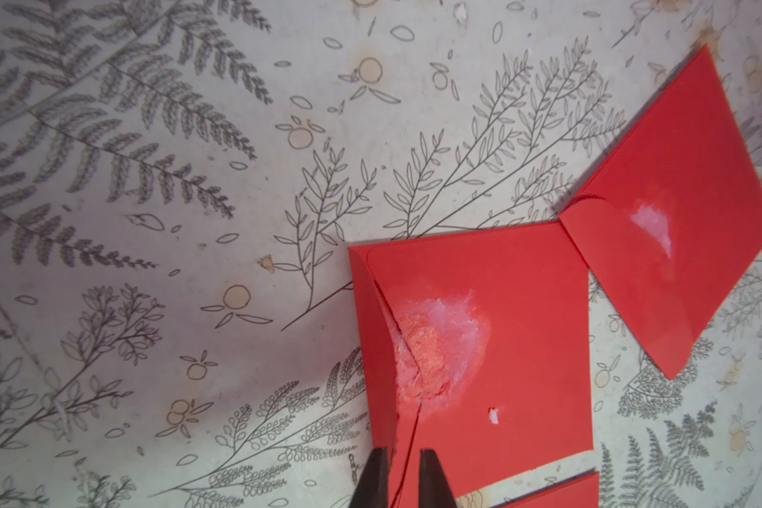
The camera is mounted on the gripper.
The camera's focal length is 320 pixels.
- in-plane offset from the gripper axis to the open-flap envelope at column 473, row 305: Right 25 mm, then up 17 mm
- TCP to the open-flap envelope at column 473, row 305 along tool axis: 54 mm
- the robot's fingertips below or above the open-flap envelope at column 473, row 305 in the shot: Below
